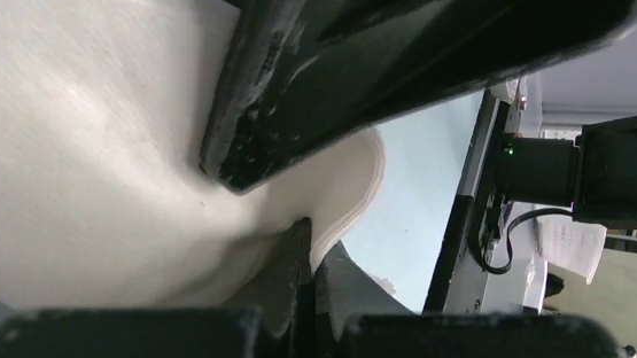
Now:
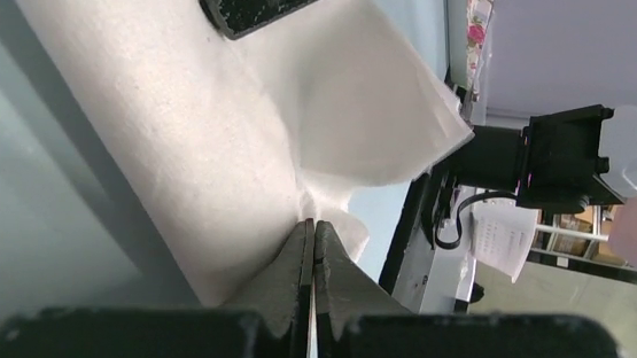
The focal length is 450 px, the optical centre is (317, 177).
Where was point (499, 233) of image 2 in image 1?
[567, 235]
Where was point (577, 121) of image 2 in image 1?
[636, 130]
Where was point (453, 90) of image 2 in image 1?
[495, 108]
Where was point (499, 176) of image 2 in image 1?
[551, 191]
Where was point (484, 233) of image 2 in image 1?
[551, 234]
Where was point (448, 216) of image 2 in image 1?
[497, 237]
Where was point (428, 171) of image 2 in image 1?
[471, 194]
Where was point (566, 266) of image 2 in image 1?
out of view
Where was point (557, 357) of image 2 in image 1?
on the gripper
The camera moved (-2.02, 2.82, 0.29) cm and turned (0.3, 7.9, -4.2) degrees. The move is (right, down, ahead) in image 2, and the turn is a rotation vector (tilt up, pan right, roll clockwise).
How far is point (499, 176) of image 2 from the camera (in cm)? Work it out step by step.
In image 1: (551, 191)
Lens distortion: small
With the camera's turn undone = (551, 191) rotated by (-0.3, -7.9, 4.2) degrees = (476, 206)
Parallax in y = 206 - 176 = 30 px
Pixels from centre = 206 - 177 = 29 px
Depth = (focal length * move down - pixels from centre * move ahead) / parallax = (450 * 2.82 - 29 * 0.29) / 30 = (1269 - 8.41) / 30 = 1260.59 / 30 = 42.0 cm
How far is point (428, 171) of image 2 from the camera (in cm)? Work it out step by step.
In image 1: (471, 194)
Lens distortion: small
With the camera's turn undone = (471, 194) rotated by (-0.3, -7.9, 4.2) degrees = (403, 204)
Parallax in y = 204 - 171 = 33 px
Pixels from centre = 204 - 177 = 27 px
Depth = (focal length * move down - pixels from centre * move ahead) / parallax = (450 * 2.82 - 27 * 0.29) / 33 = (1269 - 7.83) / 33 = 1261.17 / 33 = 38.2 cm
